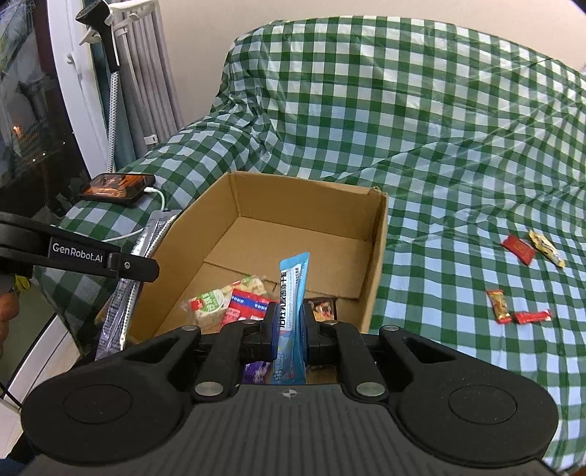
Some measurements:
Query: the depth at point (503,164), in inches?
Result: Maybe 18.7 inches.
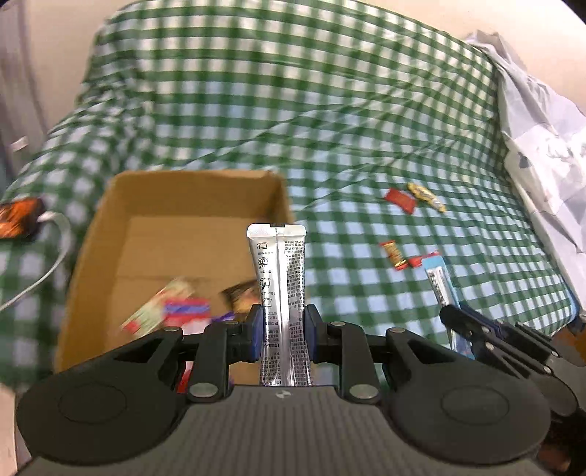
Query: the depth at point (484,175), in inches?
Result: Maybe 29.7 inches.
